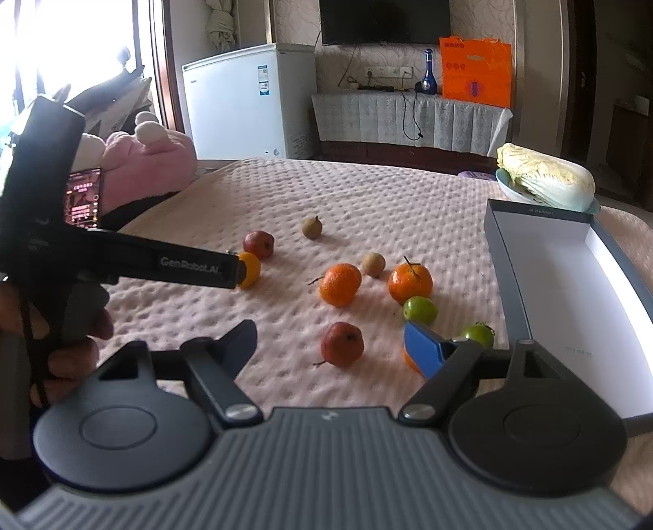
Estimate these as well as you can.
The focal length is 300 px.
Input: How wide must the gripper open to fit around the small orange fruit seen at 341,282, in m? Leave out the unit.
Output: 0.03
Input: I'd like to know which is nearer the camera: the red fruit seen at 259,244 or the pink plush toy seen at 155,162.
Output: red fruit
